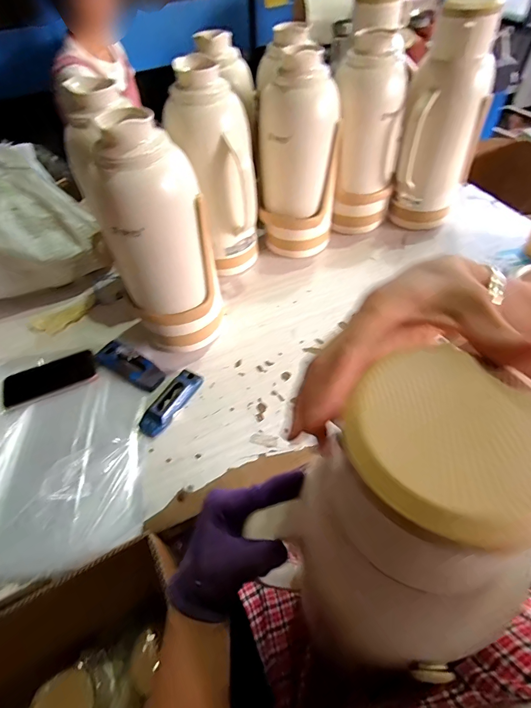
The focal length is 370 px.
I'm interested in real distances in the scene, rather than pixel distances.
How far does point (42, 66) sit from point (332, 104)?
124.9 cm

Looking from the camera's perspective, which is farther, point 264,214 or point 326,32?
point 326,32

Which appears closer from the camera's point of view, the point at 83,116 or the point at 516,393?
the point at 516,393

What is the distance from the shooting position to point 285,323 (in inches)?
30.01

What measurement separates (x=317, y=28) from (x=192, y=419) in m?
1.461

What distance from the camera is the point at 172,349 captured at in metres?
0.719

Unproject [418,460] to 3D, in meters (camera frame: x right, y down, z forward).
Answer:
(0.066, 0.046, 0.157)

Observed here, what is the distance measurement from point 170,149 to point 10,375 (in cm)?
51.4

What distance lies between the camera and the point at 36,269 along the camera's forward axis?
0.778 m

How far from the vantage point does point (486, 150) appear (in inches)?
63.66

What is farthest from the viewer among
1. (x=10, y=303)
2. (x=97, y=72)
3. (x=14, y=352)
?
(x=97, y=72)

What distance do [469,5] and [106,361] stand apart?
912 mm

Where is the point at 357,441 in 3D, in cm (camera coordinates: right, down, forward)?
(4.1, 3.9, 16.5)

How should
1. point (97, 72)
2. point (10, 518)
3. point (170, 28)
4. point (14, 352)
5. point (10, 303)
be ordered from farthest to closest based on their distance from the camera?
point (170, 28) > point (97, 72) > point (10, 303) > point (14, 352) > point (10, 518)

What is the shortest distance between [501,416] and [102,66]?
157.7cm

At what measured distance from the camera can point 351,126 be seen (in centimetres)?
74.4

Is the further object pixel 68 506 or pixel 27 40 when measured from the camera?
pixel 27 40

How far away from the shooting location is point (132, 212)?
497 mm

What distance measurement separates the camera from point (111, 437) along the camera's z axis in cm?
60.5

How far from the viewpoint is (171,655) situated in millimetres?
290

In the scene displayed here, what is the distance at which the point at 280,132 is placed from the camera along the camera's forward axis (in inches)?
26.94

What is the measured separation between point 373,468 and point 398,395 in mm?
41

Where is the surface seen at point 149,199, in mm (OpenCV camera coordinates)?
(-159, -212, 502)
